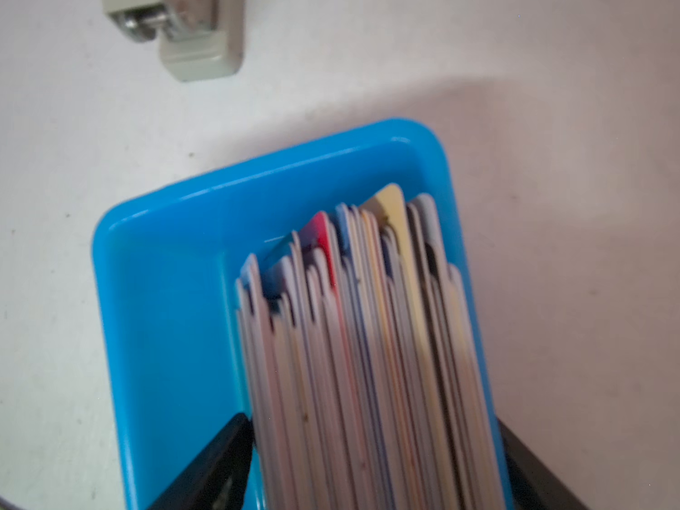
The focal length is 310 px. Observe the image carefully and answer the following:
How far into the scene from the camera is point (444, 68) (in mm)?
100

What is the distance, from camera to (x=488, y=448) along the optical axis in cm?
6.0

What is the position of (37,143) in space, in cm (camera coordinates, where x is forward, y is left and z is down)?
(15.7, 14.5, -5.1)

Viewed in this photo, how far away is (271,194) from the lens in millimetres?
84

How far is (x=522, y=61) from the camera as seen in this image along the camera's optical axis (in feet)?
0.305

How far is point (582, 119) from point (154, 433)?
0.488 feet

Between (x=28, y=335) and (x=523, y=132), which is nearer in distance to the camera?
(x=523, y=132)

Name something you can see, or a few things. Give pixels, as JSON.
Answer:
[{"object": "credit cards", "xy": [366, 315]}]

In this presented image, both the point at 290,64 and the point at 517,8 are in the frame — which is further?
the point at 290,64

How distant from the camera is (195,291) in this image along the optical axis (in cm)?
10.5

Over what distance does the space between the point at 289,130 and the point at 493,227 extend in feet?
0.261

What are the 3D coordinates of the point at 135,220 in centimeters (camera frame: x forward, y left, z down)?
(8.5, 5.4, -0.8)

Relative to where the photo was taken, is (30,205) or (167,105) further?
(30,205)

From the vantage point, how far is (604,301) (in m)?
0.085

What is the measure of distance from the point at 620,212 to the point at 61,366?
228 mm

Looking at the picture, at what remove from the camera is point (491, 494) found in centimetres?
5.9

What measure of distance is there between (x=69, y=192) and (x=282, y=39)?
0.389 ft

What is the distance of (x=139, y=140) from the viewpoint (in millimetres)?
138
